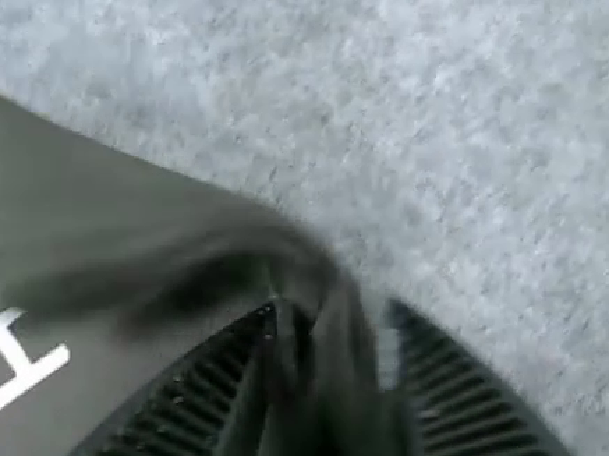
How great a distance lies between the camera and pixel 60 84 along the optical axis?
0.606 ft

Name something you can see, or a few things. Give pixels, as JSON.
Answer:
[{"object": "black shirt", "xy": [62, 293]}]

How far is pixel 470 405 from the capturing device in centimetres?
9.6

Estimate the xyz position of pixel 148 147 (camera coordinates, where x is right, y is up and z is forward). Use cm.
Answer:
(-4.5, 2.3, 18.4)

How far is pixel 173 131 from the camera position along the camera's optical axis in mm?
187

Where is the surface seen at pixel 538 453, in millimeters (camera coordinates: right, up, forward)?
(32, -31, 87)

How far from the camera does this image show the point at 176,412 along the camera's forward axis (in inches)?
3.83

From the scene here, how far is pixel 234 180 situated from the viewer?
186 millimetres

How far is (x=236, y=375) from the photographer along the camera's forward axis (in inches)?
4.30

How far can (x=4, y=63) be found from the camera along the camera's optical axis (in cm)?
18.4

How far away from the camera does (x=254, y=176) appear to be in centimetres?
18.7
